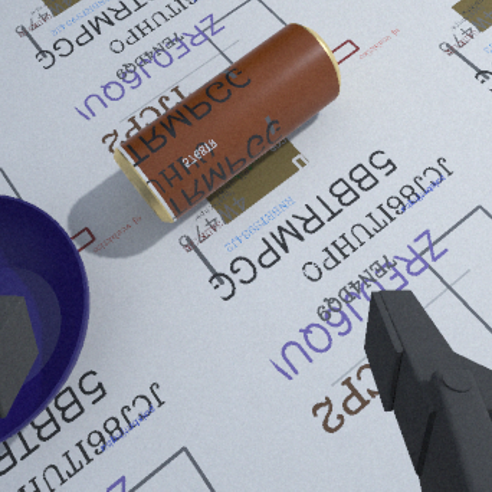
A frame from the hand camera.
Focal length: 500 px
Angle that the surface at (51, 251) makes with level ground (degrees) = 46
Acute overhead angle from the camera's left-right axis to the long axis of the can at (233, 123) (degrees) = 39
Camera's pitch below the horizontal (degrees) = 71
